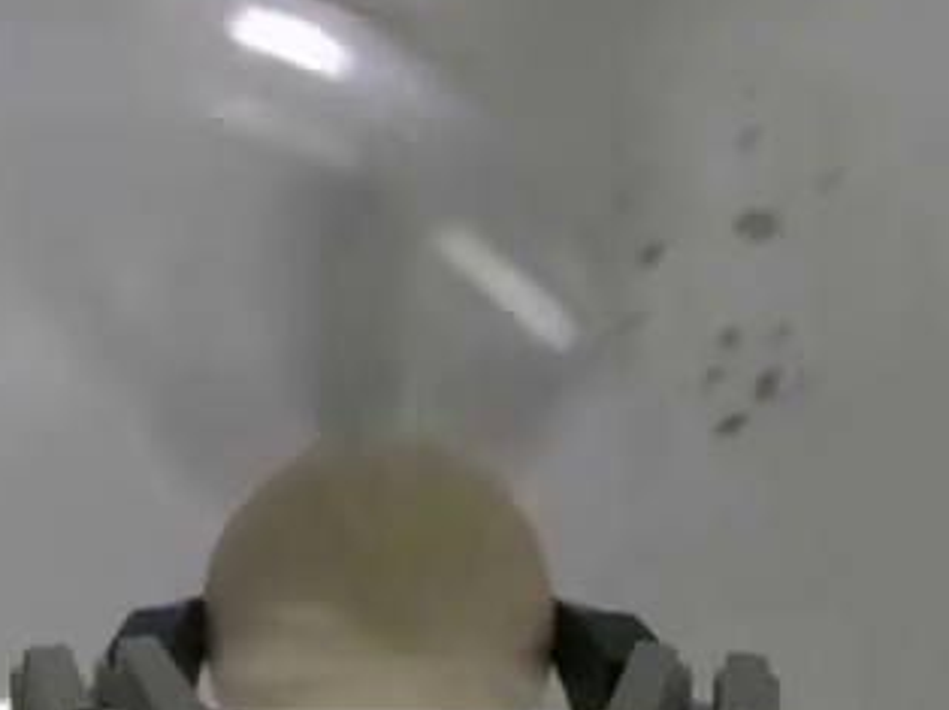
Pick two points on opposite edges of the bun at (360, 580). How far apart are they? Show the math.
True span ≈ 7.5 cm
Endpoints: (207, 580), (548, 580)
Span in the image = 548 − 207 = 341 px
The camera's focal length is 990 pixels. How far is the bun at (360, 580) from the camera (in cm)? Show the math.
Depth = focal length × true span ÷ span in the image = 990 × 7.5 ÷ 341 = 21.8 cm
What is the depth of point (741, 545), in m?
0.338
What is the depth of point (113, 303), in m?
0.314
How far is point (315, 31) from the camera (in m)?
0.317
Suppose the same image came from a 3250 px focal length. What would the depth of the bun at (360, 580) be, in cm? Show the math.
Depth = focal length × true span ÷ span in the image = 3250 × 7.5 ÷ 341 = 71.5 cm
